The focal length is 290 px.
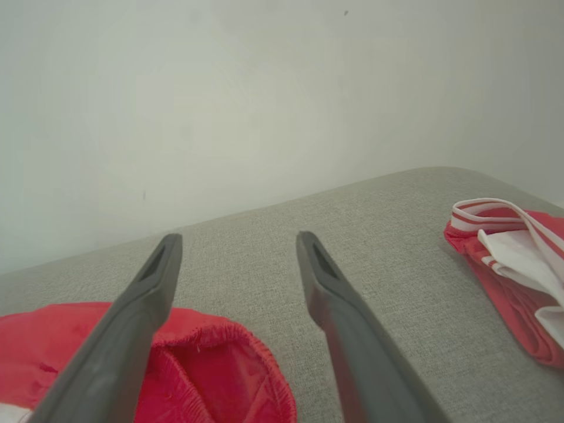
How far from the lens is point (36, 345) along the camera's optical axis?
0.15 m

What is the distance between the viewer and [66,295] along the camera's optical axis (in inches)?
10.13

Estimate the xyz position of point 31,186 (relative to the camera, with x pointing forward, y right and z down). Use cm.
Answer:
(43.5, -41.7, -4.4)

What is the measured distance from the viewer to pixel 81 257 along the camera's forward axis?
340 millimetres

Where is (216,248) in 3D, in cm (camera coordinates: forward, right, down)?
(29.8, -6.9, 3.9)

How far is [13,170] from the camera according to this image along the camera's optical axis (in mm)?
419

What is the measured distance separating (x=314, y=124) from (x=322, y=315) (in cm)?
45.8

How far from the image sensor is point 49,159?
42.7cm

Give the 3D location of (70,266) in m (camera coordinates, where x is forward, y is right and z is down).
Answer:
(0.315, -0.255, 0.065)

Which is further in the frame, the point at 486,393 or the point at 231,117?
the point at 231,117

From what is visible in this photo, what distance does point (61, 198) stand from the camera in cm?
45.4

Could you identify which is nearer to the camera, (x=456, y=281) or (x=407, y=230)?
(x=456, y=281)

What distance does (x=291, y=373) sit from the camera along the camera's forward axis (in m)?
0.17

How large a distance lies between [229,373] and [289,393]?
3.9cm

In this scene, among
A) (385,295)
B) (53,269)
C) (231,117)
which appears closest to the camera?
(385,295)

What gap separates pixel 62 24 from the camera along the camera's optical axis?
36.8 centimetres

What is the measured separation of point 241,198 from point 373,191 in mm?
239

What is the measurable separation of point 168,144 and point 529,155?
69.4cm

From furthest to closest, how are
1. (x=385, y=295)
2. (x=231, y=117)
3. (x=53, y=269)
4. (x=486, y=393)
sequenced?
(x=231, y=117) > (x=53, y=269) > (x=385, y=295) > (x=486, y=393)

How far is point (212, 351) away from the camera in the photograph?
0.17 meters

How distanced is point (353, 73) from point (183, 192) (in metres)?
0.34

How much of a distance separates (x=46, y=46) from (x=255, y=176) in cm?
35.8

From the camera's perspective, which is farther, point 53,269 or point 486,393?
point 53,269
